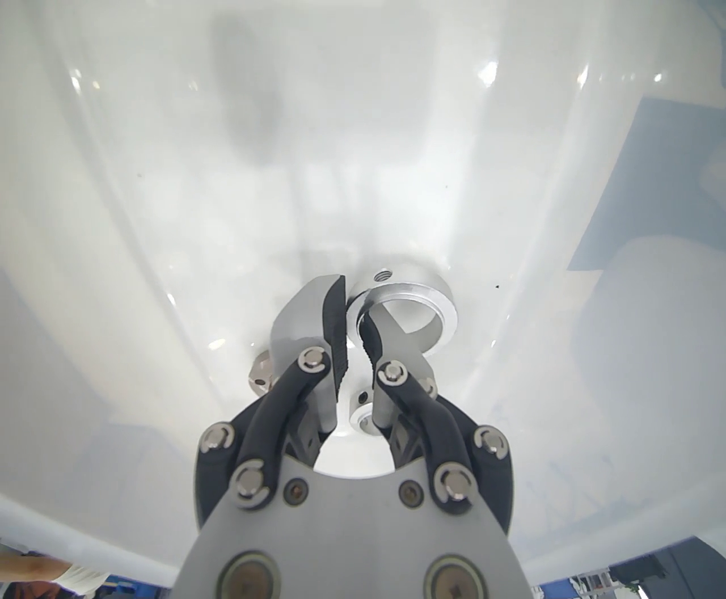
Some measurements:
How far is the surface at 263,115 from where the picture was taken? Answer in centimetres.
~8.9 cm.
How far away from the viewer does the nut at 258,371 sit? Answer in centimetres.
~16.0 cm.
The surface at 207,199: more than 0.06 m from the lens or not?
Yes.
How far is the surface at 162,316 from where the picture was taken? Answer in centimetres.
~14.6 cm.
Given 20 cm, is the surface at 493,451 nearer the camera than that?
Yes.
